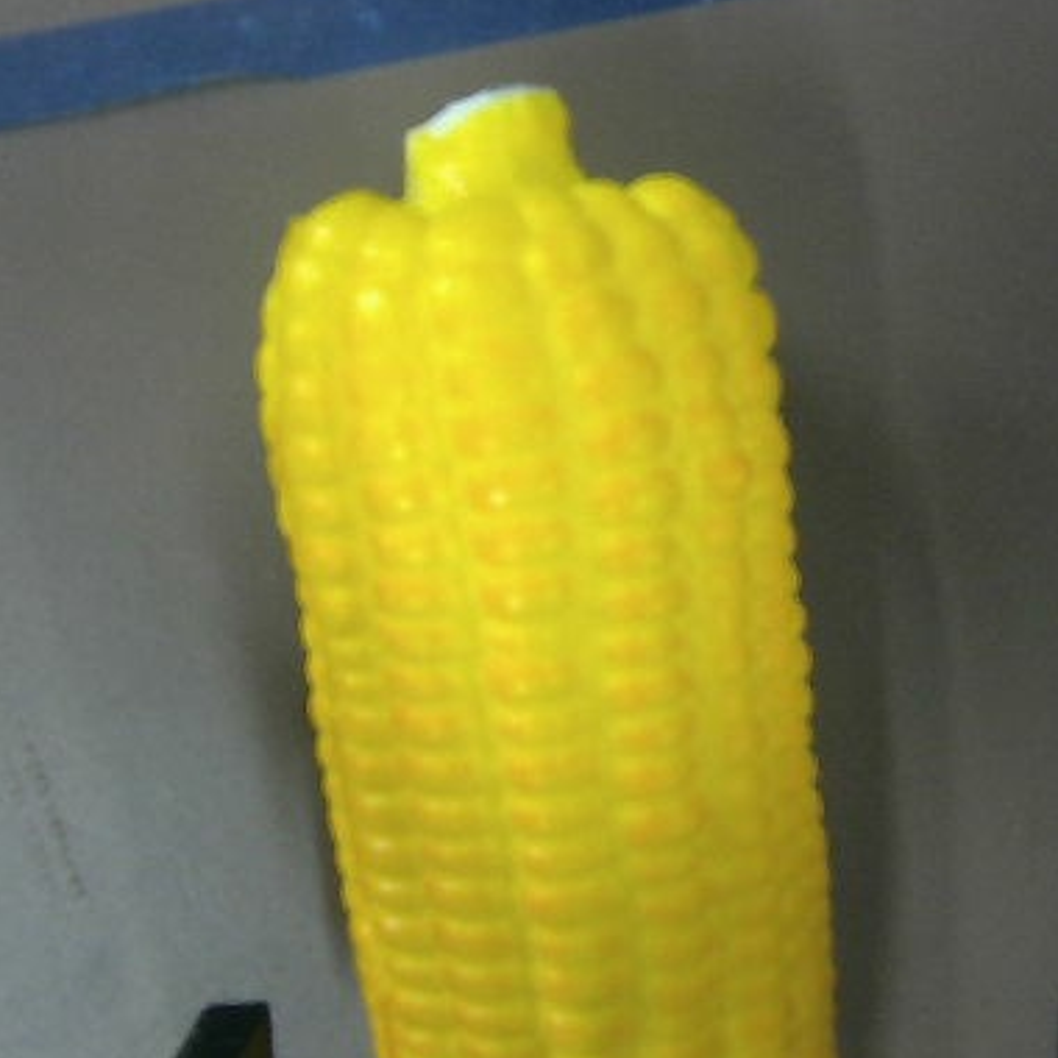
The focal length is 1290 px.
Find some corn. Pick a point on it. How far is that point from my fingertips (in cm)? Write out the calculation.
Where the fingertips would meet: at (658, 1026), depth ≈ 16.0 cm
Corn: at (522, 430), depth ≈ 10.9 cm
Ahead = object depth − fingertip depth = 10.9 − 16.0 = -5.1 cm
Right of the fingertips ≈ -1.5 cm
Down from the fingertips ≈ -6.9 cm
Total distance = √(ahead² + right² + down²) = √((-5.1)² + (-1.5)² + (-6.9)²) = 8.7 cm
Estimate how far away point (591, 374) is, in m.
0.110
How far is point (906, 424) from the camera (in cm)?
15.3
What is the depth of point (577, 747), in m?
0.115
